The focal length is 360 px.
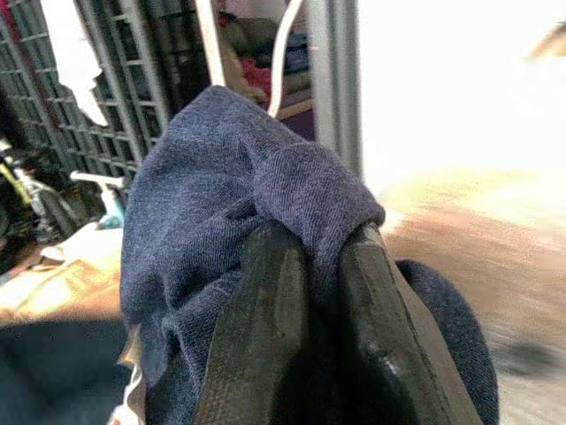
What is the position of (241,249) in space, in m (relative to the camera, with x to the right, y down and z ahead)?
(-0.009, 0.009, 0.087)

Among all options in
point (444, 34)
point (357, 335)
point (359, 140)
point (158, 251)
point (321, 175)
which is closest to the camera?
point (357, 335)

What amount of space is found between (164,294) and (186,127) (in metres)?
0.058

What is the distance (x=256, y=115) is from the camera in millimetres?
116

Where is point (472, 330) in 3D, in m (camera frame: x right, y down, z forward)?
(0.046, 0.029, 0.085)

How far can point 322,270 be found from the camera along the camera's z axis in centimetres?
7.1

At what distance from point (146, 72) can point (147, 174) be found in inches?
44.28

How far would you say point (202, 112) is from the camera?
12.6 cm

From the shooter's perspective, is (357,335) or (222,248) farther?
(222,248)

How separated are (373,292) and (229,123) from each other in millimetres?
74

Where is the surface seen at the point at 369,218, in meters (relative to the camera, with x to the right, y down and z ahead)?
(0.019, 0.002, 0.079)

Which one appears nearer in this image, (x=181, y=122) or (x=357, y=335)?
(x=357, y=335)

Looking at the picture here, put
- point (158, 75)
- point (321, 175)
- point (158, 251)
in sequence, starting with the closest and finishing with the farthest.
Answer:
point (321, 175)
point (158, 251)
point (158, 75)

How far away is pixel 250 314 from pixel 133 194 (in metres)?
0.096

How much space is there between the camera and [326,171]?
83 millimetres

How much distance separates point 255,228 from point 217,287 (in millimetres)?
18

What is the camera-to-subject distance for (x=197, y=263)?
100mm

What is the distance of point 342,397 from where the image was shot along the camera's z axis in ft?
0.218

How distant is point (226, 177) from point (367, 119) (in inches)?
27.59

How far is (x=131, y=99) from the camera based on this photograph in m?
1.232

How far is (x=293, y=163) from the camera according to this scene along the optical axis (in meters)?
0.085

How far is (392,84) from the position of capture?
0.691 meters

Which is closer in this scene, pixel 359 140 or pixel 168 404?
pixel 168 404
